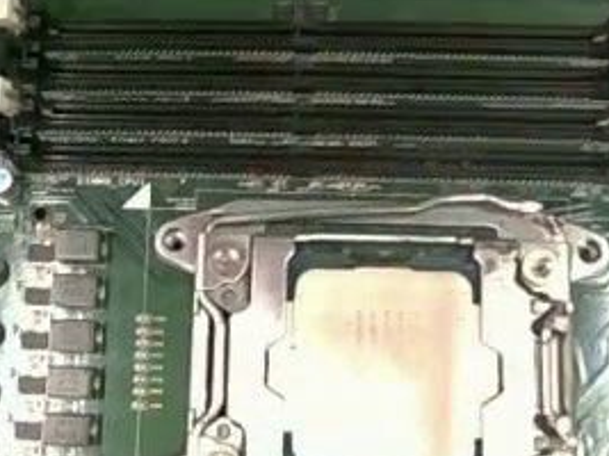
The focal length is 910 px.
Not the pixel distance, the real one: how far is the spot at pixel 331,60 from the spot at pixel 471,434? approx. 9.2 cm
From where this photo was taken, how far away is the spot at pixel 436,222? approx. 20.9 cm
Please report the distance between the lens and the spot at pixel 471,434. approx. 19.7 cm
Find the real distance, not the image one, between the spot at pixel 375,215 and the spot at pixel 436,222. approx. 1.4 cm
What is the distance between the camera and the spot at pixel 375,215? approx. 20.9 cm
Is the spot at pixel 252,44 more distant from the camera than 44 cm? no
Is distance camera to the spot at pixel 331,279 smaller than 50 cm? yes
